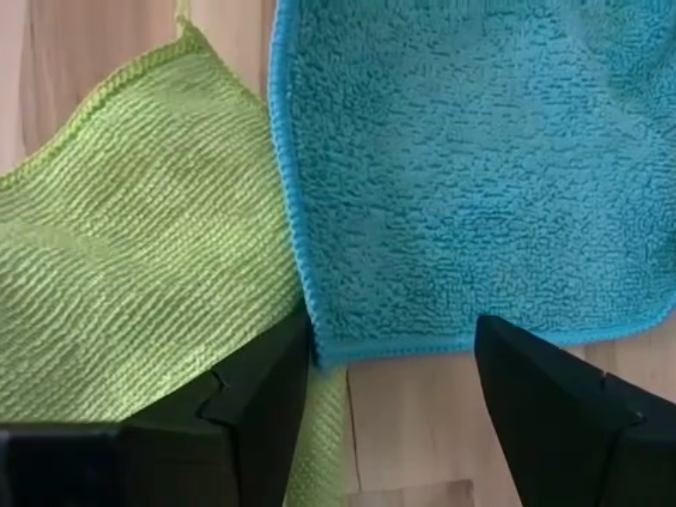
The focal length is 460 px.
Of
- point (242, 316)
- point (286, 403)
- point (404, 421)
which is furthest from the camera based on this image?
point (404, 421)

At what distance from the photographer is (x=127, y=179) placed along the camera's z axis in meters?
0.117

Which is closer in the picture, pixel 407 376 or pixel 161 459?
pixel 161 459

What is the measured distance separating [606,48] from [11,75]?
0.184 metres

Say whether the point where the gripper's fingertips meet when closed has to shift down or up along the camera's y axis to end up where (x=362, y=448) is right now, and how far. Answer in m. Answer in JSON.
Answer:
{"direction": "down", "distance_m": 0.039}

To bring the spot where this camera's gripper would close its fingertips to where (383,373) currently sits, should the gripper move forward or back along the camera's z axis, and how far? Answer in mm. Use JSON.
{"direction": "forward", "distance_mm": 31}

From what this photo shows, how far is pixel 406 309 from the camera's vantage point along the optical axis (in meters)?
0.131

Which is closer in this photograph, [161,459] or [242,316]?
[161,459]

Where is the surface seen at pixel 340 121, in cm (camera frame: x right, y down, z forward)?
(0.1, -3.7, 12.8)

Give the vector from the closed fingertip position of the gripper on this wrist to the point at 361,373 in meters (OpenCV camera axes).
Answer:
(-0.008, 0.017, 0.030)

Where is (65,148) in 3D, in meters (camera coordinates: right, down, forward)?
(-0.069, -0.027, 0.118)

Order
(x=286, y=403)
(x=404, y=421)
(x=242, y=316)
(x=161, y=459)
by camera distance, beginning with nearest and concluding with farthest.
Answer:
1. (x=161, y=459)
2. (x=286, y=403)
3. (x=242, y=316)
4. (x=404, y=421)

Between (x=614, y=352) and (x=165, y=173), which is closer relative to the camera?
(x=165, y=173)

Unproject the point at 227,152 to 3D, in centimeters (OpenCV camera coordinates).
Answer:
(-2.9, -2.7, 12.2)

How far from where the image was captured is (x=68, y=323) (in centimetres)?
10.6

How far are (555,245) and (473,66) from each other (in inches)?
2.40

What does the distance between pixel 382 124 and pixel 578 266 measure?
76mm

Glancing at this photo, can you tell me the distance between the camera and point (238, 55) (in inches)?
5.97

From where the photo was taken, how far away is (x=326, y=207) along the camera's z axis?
12.6cm

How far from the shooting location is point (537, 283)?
138 millimetres

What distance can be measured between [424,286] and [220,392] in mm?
79

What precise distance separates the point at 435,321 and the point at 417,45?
83mm

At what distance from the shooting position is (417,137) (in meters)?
0.135

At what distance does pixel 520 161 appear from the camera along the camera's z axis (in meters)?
0.139

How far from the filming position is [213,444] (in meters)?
0.052

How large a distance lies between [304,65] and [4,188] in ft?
0.267

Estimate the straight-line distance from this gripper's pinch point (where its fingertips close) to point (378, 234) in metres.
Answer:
0.033
